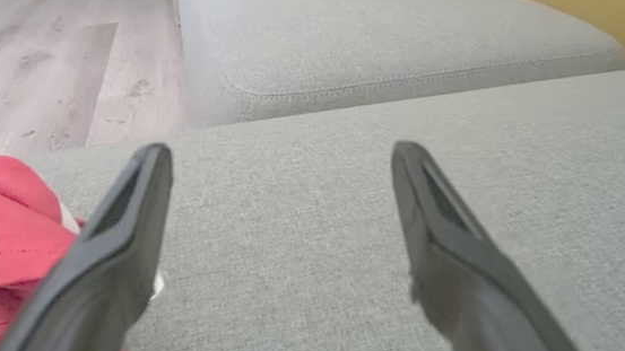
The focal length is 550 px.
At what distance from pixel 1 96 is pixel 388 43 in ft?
4.343

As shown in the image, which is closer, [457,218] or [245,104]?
[457,218]

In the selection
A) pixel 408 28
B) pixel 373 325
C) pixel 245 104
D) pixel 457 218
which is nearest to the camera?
pixel 457 218

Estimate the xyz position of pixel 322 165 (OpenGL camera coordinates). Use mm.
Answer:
(7, 7, -376)

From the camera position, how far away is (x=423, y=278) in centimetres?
8.9

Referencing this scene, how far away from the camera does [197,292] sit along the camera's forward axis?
271mm

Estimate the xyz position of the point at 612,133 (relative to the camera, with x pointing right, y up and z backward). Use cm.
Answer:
(20.8, 3.0, -39.2)

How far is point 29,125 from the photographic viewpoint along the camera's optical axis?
1.358 metres

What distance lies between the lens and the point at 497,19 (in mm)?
749

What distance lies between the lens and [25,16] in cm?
239.6

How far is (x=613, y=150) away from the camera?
0.370m

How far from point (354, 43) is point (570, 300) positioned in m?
0.493

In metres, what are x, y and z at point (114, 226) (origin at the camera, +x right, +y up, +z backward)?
(-0.029, -0.008, -0.081)

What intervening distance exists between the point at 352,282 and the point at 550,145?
0.629ft

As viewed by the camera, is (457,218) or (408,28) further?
(408,28)

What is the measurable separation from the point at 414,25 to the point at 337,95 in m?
0.176

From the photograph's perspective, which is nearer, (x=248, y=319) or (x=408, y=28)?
(x=248, y=319)

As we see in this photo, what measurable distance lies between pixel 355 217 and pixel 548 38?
0.531 metres

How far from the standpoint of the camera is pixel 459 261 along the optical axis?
0.268ft

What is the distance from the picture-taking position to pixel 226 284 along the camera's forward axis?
0.900 feet

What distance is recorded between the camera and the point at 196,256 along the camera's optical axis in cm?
29.4

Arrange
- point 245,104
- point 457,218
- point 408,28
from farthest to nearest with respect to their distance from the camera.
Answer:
point 408,28, point 245,104, point 457,218

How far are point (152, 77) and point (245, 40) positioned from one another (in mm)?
968
